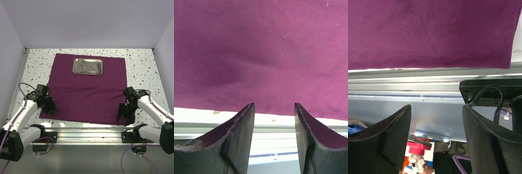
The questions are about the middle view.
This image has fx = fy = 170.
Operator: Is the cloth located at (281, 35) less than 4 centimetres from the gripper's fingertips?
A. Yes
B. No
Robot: B.
